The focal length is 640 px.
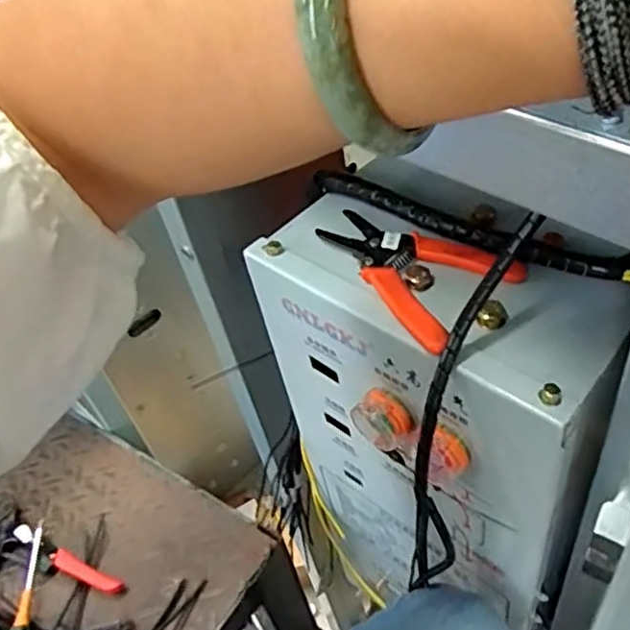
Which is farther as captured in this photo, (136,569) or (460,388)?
(136,569)

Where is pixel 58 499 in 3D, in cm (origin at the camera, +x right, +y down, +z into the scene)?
(-28.0, 20.3, 79.8)

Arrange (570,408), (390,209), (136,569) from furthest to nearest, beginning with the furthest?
(136,569) → (390,209) → (570,408)

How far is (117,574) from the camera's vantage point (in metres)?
0.72

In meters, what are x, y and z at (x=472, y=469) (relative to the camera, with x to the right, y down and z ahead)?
(0.117, 0.112, 0.467)

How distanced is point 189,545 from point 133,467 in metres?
0.13

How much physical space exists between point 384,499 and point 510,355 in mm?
291

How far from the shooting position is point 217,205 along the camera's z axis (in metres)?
0.85

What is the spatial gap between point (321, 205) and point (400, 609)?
1.092 feet

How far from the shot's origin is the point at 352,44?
0.15 m

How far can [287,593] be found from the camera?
0.73 meters

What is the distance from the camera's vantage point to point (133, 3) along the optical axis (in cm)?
17.8

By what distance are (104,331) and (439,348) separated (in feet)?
0.70

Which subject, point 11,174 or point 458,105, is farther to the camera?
point 11,174

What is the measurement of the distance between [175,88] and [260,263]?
31.0 cm

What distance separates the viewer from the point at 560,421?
36.1 centimetres

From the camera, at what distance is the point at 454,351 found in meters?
0.40

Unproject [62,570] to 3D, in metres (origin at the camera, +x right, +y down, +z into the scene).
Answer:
(-0.246, 0.254, 0.721)

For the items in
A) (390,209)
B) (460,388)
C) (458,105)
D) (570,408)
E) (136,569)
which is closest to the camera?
(458,105)

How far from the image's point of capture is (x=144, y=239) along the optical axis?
126.0 centimetres

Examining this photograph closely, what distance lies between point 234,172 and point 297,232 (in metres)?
0.29

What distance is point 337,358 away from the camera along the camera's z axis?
0.51 metres

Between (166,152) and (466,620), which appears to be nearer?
(166,152)
